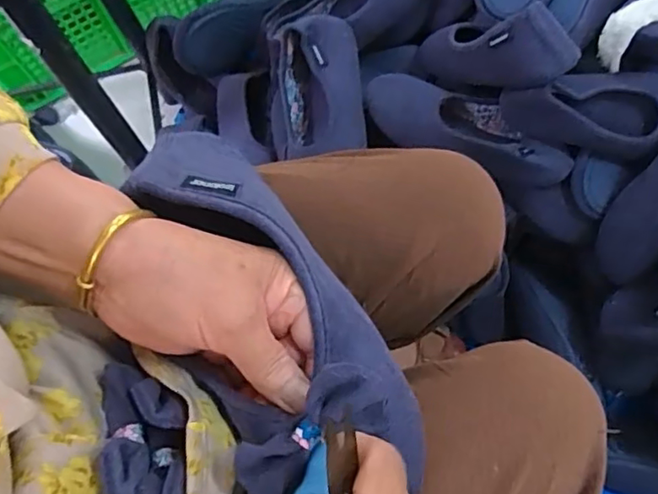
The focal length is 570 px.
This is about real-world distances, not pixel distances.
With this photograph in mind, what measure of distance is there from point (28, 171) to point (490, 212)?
27.1cm

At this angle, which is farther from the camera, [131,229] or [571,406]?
[571,406]

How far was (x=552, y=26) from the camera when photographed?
0.555 meters

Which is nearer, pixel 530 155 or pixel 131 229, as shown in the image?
pixel 131 229

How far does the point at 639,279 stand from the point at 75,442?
58.6 centimetres

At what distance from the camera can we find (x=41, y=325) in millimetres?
306

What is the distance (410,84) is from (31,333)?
51.9 cm

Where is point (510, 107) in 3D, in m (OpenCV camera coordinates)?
(0.206, -0.158, 0.619)

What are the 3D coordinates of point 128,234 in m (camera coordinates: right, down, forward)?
(-0.089, -0.006, 0.267)

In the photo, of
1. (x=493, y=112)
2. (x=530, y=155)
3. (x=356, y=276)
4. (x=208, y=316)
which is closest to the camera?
(x=208, y=316)

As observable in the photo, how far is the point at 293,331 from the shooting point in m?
0.293

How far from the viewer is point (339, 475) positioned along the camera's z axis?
24.0cm

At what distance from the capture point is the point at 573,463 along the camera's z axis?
0.983ft

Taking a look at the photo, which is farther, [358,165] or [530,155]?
[530,155]

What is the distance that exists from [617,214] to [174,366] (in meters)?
0.499

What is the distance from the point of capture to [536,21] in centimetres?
55.4

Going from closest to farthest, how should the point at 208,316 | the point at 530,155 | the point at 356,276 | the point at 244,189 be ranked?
1. the point at 208,316
2. the point at 244,189
3. the point at 356,276
4. the point at 530,155

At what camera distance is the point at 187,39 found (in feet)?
2.613

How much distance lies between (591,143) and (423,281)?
0.376m

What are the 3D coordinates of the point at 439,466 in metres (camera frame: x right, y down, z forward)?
(0.061, 0.120, 0.309)

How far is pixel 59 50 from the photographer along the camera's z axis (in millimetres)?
543

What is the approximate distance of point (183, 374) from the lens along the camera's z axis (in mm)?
302

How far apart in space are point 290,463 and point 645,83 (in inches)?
23.37
